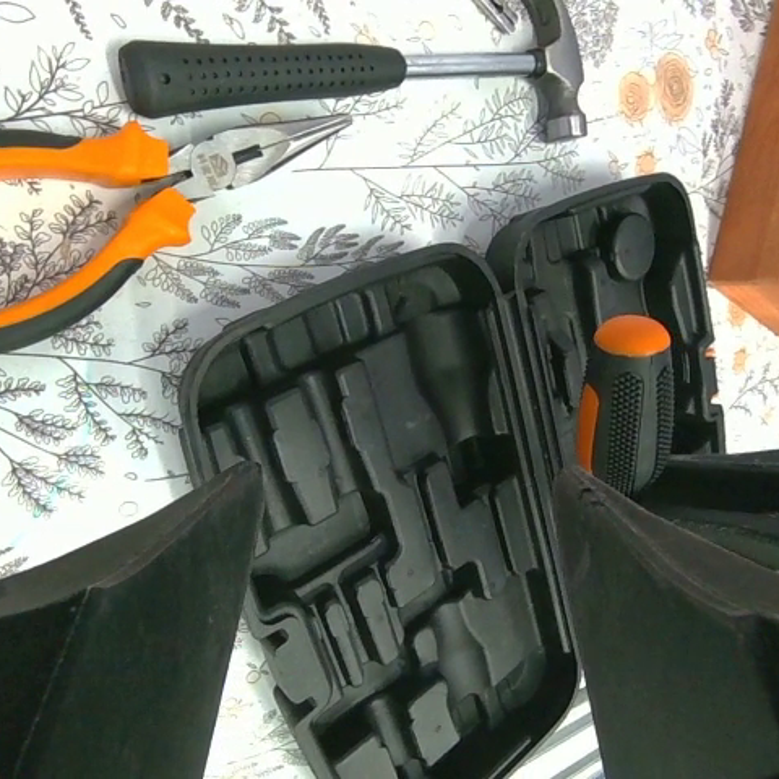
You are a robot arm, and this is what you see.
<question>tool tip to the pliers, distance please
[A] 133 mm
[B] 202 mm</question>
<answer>[A]</answer>
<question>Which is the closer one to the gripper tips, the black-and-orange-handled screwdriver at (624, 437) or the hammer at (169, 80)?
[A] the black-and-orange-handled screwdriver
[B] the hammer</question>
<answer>[A]</answer>
